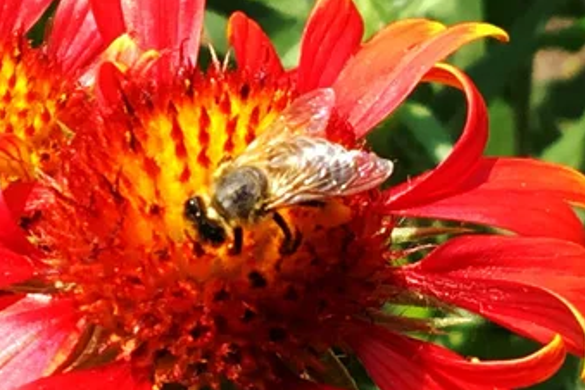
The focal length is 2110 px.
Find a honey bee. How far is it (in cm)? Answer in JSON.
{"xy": [283, 175], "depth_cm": 15.1}
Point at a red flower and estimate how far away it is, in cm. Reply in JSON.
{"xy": [218, 299], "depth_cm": 15.2}
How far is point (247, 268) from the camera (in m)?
0.152
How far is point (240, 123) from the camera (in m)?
0.160
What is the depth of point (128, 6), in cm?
17.8
